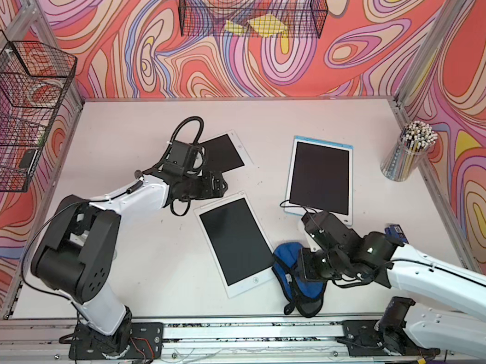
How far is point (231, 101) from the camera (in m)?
1.262
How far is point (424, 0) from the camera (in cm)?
98.5
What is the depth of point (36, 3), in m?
0.950
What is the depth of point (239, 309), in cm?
80.6
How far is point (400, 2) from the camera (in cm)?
99.3
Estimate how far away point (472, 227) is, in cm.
92.7
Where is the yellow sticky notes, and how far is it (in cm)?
(265, 24), 92.7 cm
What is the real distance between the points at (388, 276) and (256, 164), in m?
0.538
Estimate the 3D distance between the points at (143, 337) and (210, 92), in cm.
79.8
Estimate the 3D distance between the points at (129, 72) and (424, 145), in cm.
93.6
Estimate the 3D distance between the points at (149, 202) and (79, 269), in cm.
17.4
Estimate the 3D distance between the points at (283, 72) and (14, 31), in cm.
81.3
